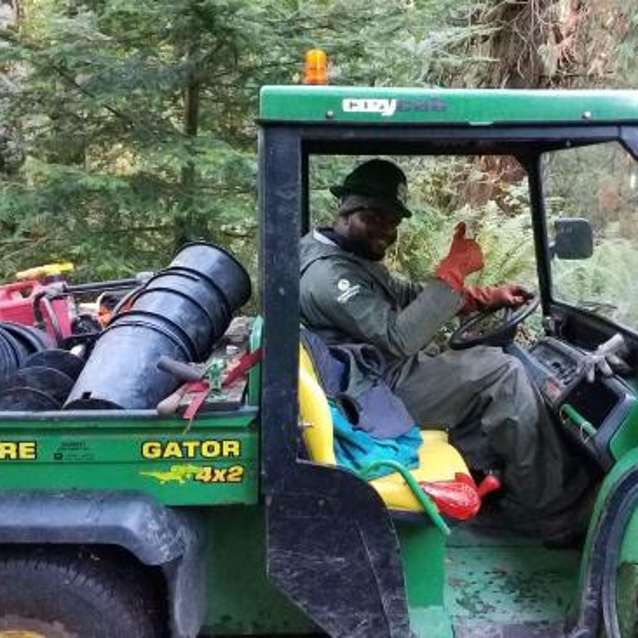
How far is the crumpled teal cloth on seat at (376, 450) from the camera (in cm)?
295.7
